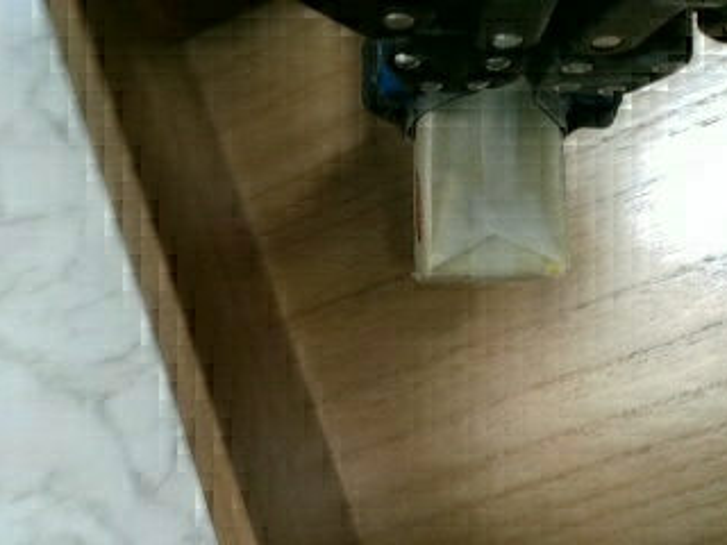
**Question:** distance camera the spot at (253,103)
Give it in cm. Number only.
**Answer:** 24.3

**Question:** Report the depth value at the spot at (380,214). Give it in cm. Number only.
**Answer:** 23.2

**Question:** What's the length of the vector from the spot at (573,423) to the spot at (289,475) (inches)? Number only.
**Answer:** 3.6

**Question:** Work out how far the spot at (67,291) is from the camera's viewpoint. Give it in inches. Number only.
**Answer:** 11.1

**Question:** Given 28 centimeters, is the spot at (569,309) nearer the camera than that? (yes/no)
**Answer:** yes

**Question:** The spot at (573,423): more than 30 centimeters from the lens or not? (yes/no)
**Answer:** no

